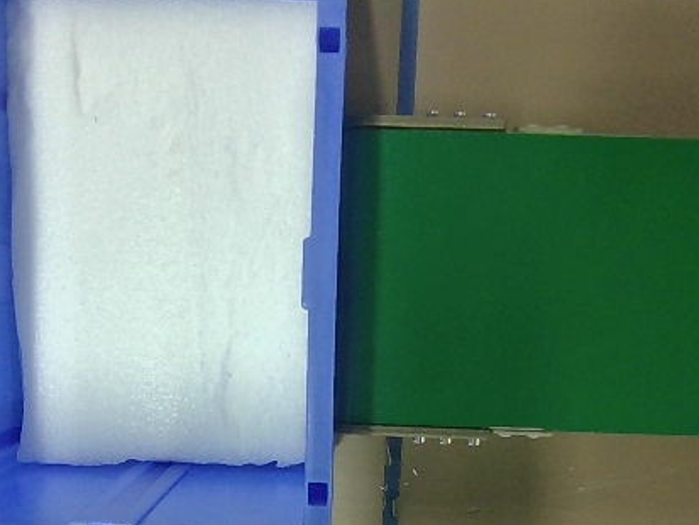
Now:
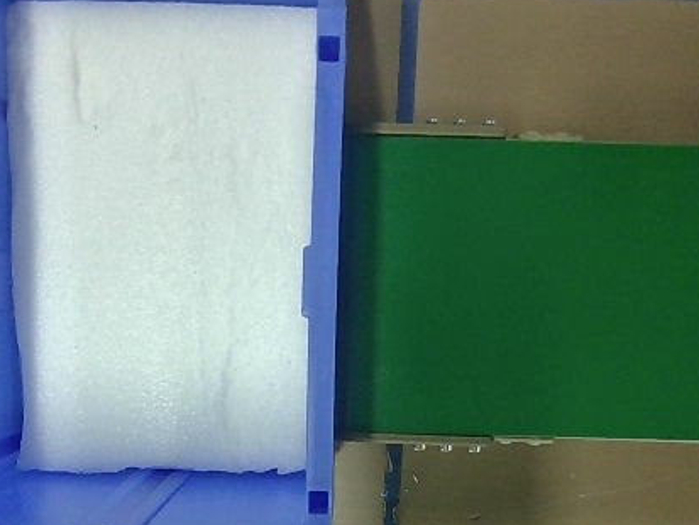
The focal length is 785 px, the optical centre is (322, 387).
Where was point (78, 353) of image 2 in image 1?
[78, 345]
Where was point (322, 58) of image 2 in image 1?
[322, 49]
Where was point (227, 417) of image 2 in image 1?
[227, 410]
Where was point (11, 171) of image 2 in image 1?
[10, 163]
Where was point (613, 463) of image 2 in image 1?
[612, 456]
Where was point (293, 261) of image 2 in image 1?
[293, 254]
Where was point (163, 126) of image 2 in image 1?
[163, 118]
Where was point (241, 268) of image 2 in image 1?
[241, 261]
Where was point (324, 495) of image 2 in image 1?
[323, 487]
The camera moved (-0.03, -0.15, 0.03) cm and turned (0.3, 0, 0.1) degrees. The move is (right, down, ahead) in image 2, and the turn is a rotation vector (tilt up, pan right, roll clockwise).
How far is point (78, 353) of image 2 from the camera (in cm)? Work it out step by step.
In image 1: (78, 345)
Lens distortion: small
With the camera's turn undone = (78, 345) rotated by (-0.3, 0, -0.1) degrees = (78, 350)
Parallax in y = 350 - 353 = -3 px, too small to triangulate
Depth by eye ≈ 44.1 cm
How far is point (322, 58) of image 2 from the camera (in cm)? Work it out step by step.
In image 1: (322, 49)
Lens distortion: small
With the camera's turn undone = (322, 49) rotated by (-0.3, 0, -0.1) degrees = (321, 54)
Parallax in y = 54 - 58 = -4 px, too small to triangulate
Depth by eye ≈ 32.3 cm
